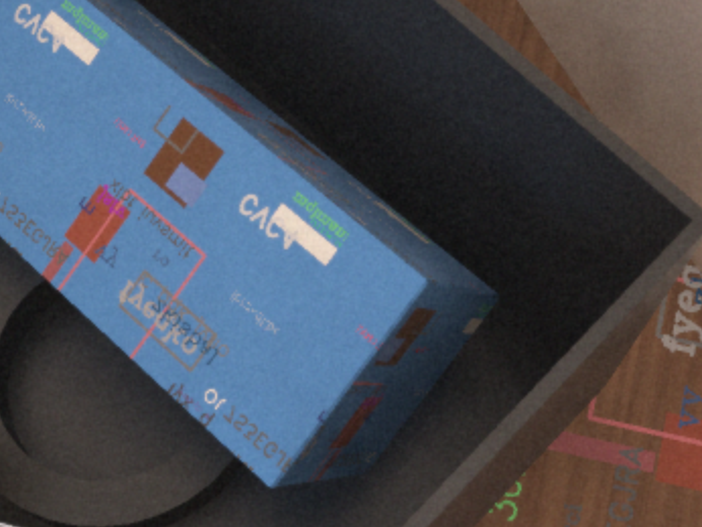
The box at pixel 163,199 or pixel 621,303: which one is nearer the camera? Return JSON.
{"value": "pixel 621,303"}
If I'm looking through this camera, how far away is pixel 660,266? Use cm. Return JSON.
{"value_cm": 34.8}
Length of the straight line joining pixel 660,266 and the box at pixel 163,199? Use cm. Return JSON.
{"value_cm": 14.4}
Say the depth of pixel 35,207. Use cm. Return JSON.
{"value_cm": 42.9}
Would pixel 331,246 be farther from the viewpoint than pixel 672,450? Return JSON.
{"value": false}
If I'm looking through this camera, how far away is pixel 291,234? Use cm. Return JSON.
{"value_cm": 39.8}
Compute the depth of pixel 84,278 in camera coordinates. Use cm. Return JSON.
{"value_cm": 42.1}
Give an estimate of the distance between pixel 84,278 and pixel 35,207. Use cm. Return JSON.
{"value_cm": 2.7}
